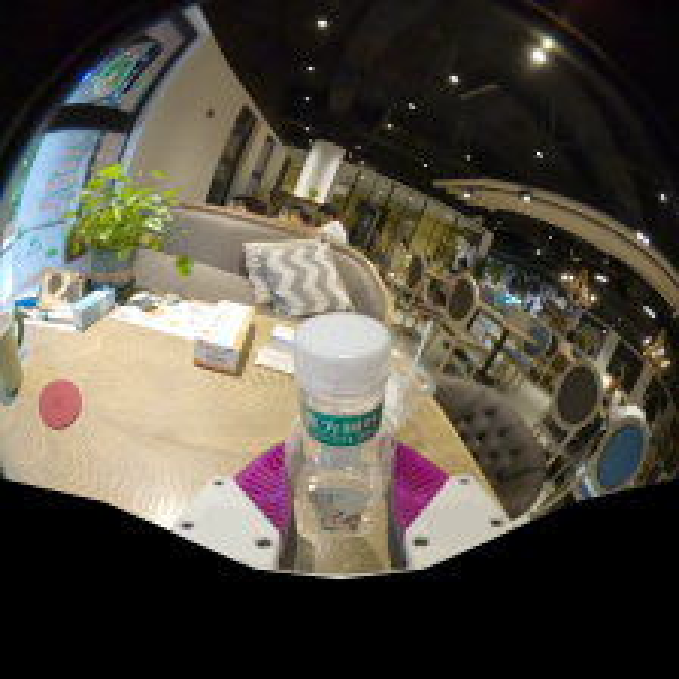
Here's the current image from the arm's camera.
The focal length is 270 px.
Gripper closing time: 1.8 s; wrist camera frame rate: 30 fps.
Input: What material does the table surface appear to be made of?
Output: Light-coloured wood
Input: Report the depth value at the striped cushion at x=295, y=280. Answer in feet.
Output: 4.0 ft.
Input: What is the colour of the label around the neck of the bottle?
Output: The label around the neck of the bottle is green.
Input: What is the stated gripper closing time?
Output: 1.8 s
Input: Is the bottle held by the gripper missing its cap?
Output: No, the bottle has a cap on it.
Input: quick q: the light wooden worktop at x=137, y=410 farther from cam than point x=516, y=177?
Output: No.
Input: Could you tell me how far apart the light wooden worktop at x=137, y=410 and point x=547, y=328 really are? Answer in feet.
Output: 13.0 ft.
